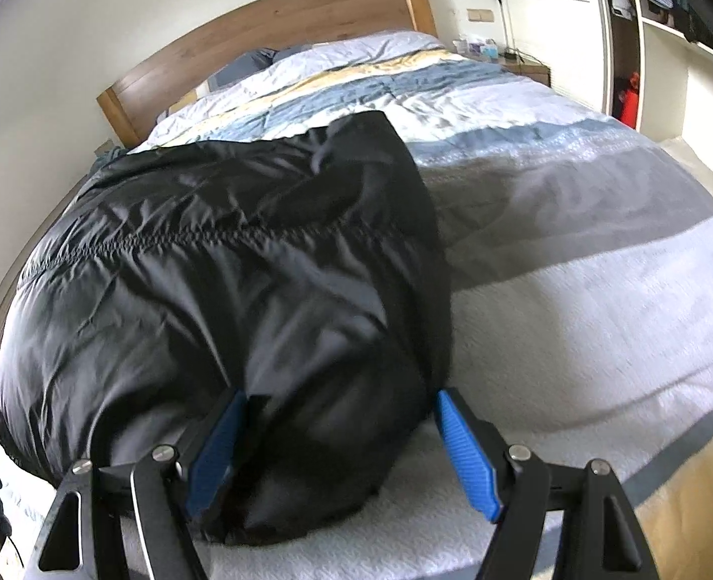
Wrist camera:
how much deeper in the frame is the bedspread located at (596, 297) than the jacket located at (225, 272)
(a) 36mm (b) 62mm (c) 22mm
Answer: (a)
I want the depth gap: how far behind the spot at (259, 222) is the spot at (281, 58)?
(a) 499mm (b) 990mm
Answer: (b)
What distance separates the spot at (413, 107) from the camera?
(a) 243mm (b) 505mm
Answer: (b)
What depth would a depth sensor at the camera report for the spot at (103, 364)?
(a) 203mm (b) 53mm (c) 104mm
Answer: (c)
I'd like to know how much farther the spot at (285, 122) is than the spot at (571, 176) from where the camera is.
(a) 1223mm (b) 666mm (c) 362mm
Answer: (c)
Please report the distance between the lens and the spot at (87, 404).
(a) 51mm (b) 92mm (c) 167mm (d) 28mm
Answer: (b)
